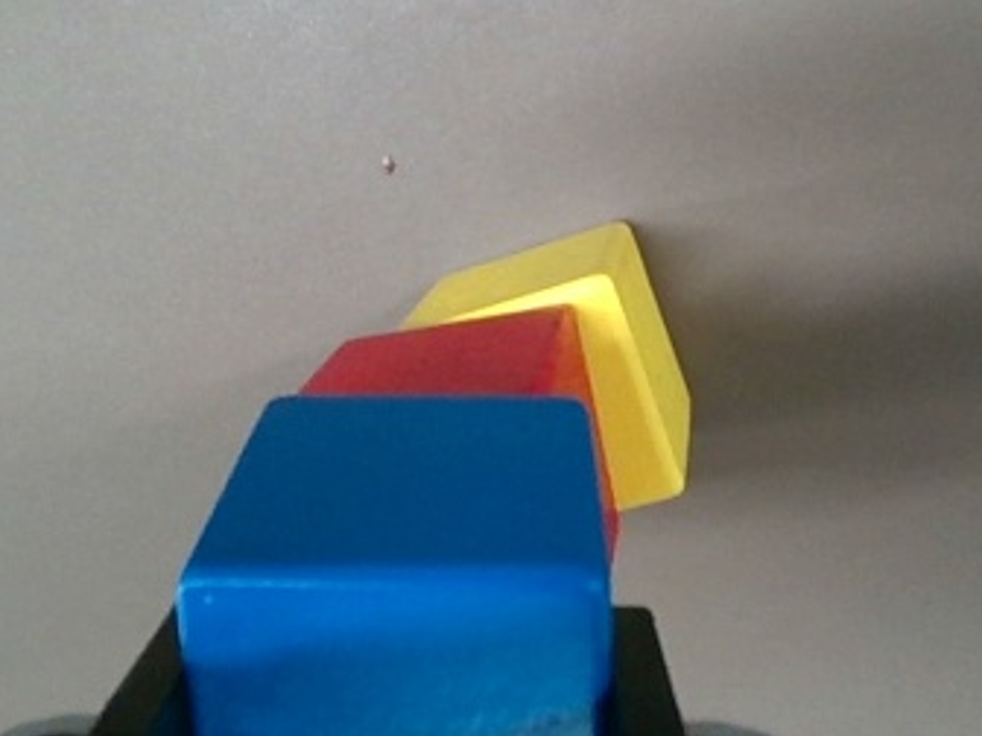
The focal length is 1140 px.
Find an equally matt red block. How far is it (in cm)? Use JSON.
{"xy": [469, 357], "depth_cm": 19.9}
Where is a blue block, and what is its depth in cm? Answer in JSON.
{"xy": [396, 649], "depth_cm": 13.3}
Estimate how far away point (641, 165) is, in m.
0.26
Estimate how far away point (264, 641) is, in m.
0.13
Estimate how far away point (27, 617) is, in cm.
32.7
